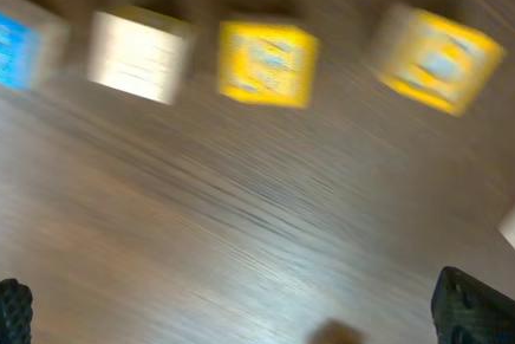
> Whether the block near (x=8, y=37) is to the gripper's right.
No.
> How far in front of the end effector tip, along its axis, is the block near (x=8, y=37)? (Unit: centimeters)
Approximately 9.7 centimeters.
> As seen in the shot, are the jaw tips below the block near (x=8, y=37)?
Yes.
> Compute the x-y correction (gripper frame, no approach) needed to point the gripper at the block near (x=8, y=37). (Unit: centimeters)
8.9 centimeters to the left and 4.9 centimeters up.
